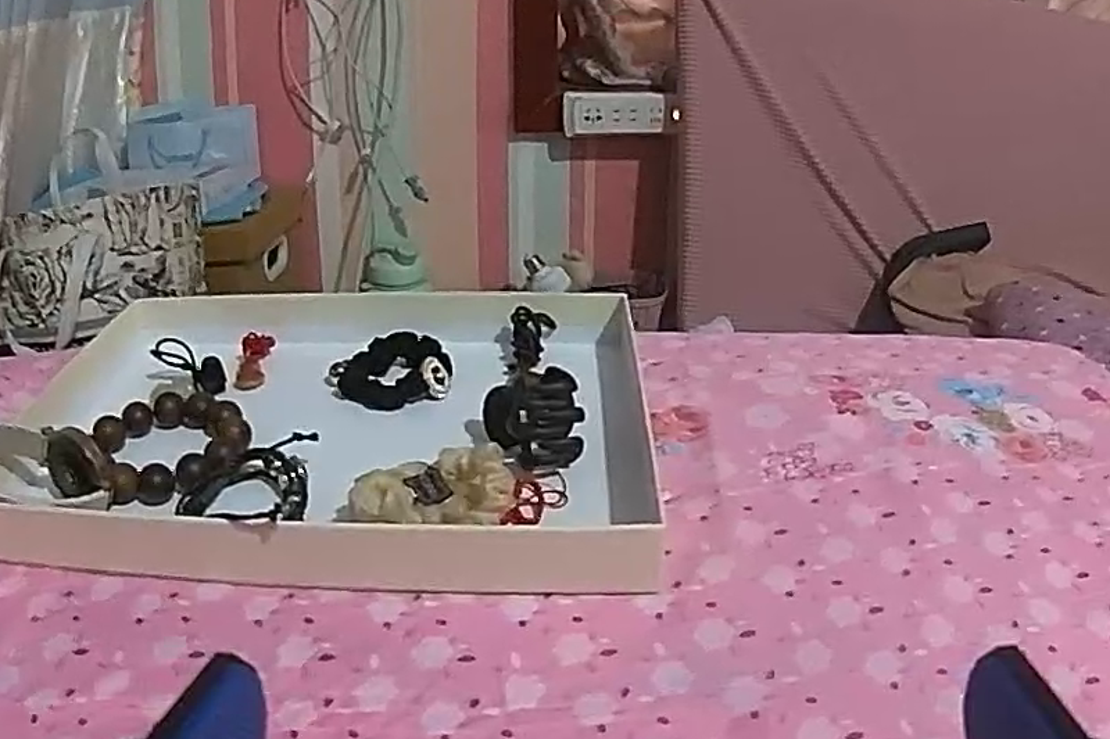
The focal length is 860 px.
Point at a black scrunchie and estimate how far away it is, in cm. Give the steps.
Position in the image: (403, 366)
Edge pixels: (335, 388), (450, 356)
Span in the image = √((450 - 335)² + (388 - 356)²) = 119 px
Physical span ≈ 6.8 cm
Distance = focal length · physical span / span in the image = 860 · 6.8 / 119 = 49.1 cm
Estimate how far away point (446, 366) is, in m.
0.49
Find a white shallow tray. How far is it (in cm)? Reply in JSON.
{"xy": [604, 542], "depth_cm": 32.3}
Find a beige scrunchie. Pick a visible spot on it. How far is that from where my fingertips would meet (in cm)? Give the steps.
Where the fingertips would meet: pixel (617, 638), depth ≈ 12.9 cm
Beige scrunchie: pixel (480, 479), depth ≈ 36.3 cm
Ahead = object depth - fingertip depth = 36.3 - 12.9 = 23.4 cm
Right of the fingertips ≈ -5.6 cm
Down from the fingertips ≈ -0.4 cm
Straight-line distance = √(ahead² + right² + down²) = √(23.4² + (-5.6)² + (-0.4)²) = 24.1 cm
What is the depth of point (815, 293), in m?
1.19
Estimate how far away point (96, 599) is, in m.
0.31
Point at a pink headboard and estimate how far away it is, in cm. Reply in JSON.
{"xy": [858, 117], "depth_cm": 113.1}
